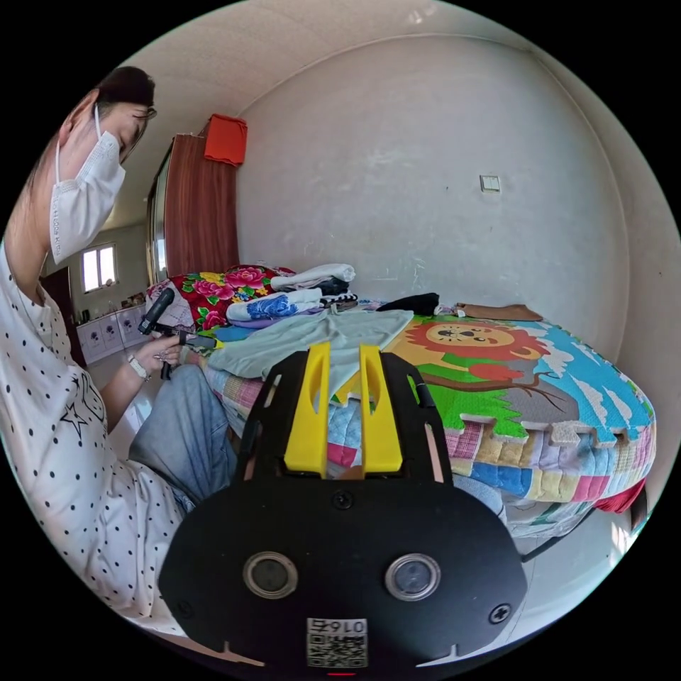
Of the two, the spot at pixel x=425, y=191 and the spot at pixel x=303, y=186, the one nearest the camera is the spot at pixel x=425, y=191.
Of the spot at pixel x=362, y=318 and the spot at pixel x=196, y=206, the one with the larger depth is the spot at pixel x=196, y=206.
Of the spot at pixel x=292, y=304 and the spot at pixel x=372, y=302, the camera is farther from the spot at pixel x=372, y=302.
